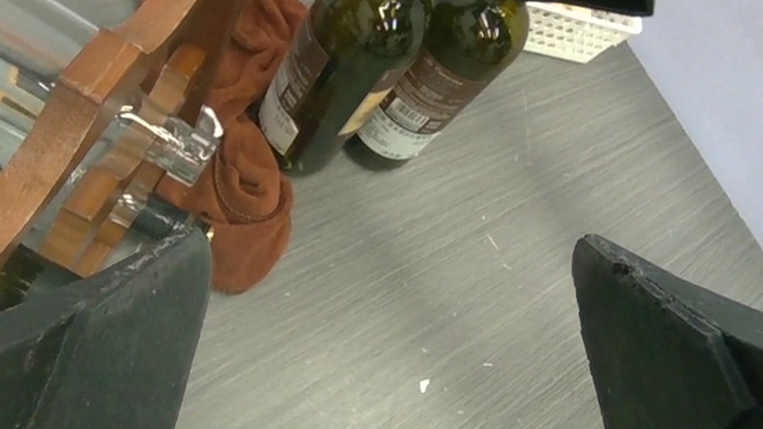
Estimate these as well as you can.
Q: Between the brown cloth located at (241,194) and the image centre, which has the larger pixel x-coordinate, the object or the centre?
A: The centre.
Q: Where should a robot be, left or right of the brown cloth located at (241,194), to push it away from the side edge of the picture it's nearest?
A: Left.
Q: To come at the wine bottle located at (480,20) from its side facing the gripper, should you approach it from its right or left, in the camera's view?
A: Left.
